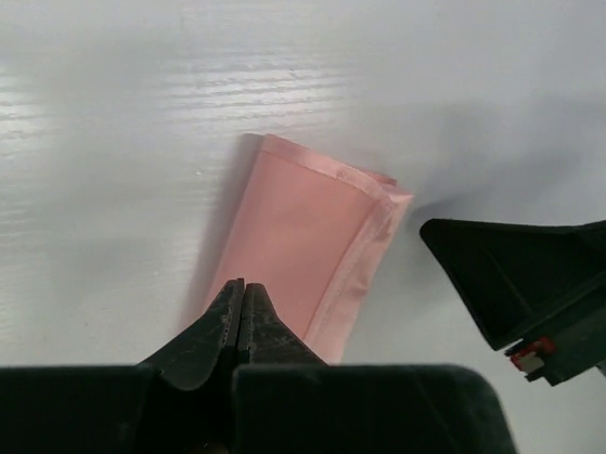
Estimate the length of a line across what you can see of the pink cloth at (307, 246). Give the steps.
Real size ≈ 8.2 cm
Edge pixels: (236, 215), (372, 275)
Size in pixels = sqrt((372 - 236)^2 + (275 - 215)^2) = 149 px
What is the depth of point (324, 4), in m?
0.206
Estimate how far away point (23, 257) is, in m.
0.186
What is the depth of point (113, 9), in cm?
17.3
